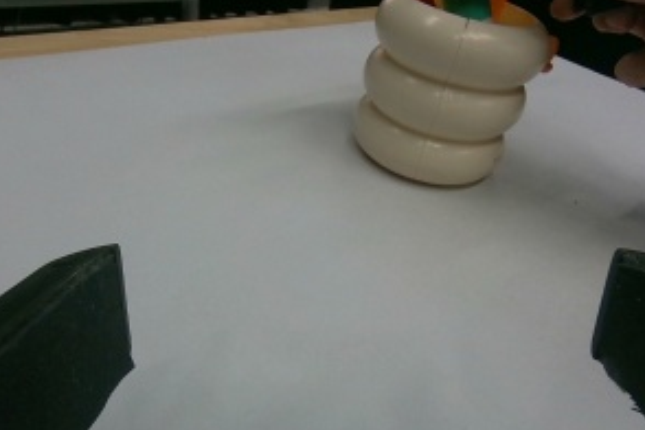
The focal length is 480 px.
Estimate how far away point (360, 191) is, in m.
0.29
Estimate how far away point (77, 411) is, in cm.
7.3
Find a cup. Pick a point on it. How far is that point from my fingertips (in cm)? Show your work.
Where the fingertips would meet: at (356, 277), depth ~ 11.4 cm
Cup: at (450, 66), depth ~ 25.4 cm
Forward = object depth - fingertip depth = 25.4 - 11.4 = 14.0 cm
Right of the fingertips ~ 6.3 cm
Down from the fingertips ~ -10.3 cm
Total distance = sqrt(forward**2 + right**2 + down**2) = sqrt(14.0**2 + 6.3**2 + (-10.3)**2) = 18.5 cm
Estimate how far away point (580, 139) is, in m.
0.41
